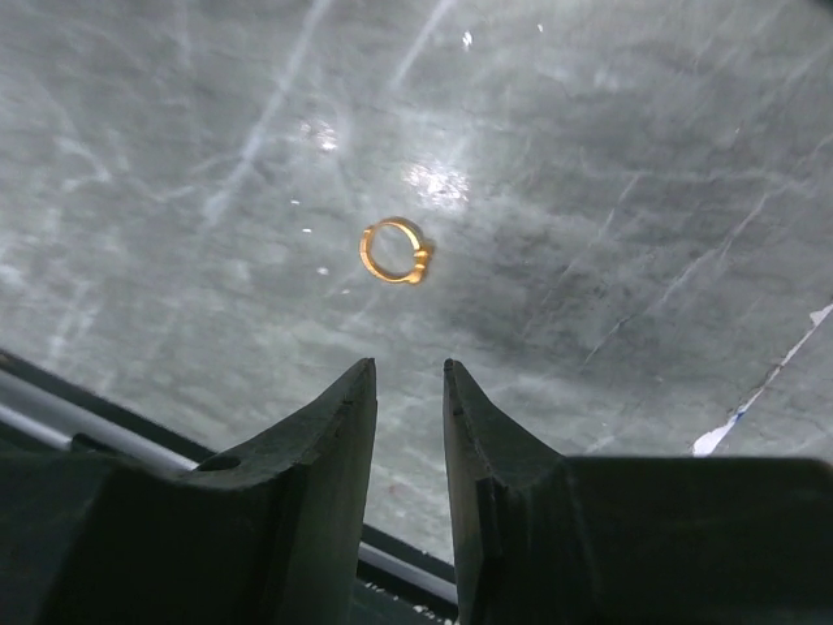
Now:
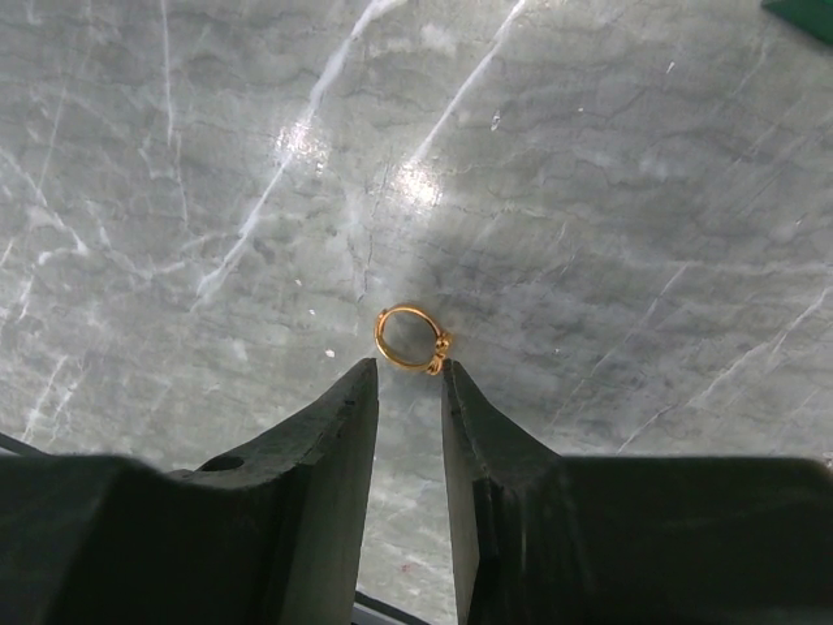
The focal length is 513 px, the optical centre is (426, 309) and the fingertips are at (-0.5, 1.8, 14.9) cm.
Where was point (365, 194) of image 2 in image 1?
[353, 115]
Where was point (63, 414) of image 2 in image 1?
[82, 340]
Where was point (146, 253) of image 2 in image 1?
[160, 178]
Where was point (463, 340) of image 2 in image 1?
[441, 253]
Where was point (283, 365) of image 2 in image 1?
[280, 284]
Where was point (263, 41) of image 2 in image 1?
out of view
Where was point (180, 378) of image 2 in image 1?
[188, 300]
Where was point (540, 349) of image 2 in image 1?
[511, 261]
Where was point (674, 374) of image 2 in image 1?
[633, 282]
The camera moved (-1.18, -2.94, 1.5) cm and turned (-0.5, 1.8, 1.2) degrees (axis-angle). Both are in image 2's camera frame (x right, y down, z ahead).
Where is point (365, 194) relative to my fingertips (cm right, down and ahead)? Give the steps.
Same point in image 1: (353, 115)
Lens distortion: small
Without the rotation = (353, 115) rotated by (0.5, -1.8, -1.2) degrees = (332, 111)
Disparity in y = 111 - 194 = -83 px
Pixels from centre = 111 - 309 = -198 px
Depth = (focal length * move down - pixels from centre * move ahead) / disparity = (513 * (-2.94) - (-198) * 1.5) / (-83) = (-1508.22 - (-297)) / (-83) = -1211.22 / (-83) = 14.6 cm
Right of the camera = (x - centre x) * depth / focal length = (365 - 426) * 14.6 / 513 = -1.7 cm
Down from the camera = (y - centre y) * depth / focal length = (194 - 309) * 14.6 / 513 = -3.3 cm
From the fingertips = (right, down, depth) - fingertips = (-1.7, -3.3, 14.6) - (-0.5, 1.8, 14.9) = (-1.2, -5.1, -0.3) cm
Between the fingers? no
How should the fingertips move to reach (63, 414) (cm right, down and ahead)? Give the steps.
Same point in image 1: (82, 340)
Lens distortion: small
Without the rotation = (82, 340) rotated by (0.5, -1.8, -1.2) degrees = (59, 344)
Disparity in y = 344 - 414 = -70 px
Pixels from centre = 344 - 309 = 35 px
Depth = (focal length * move down - pixels from centre * move ahead) / disparity = (513 * (-2.94) - 35 * 1.5) / (-70) = (-1508.22 - 52.5) / (-70) = -1560.72 / (-70) = 22.3 cm
Right of the camera ≈ -16.0 cm
Down from the camera ≈ 4.6 cm
From the fingertips = (right, down, depth) - fingertips = (-16.0, 4.6, 22.3) - (-0.5, 1.8, 14.9) = (-15.5, 2.8, 7.4) cm
Between the fingers? no
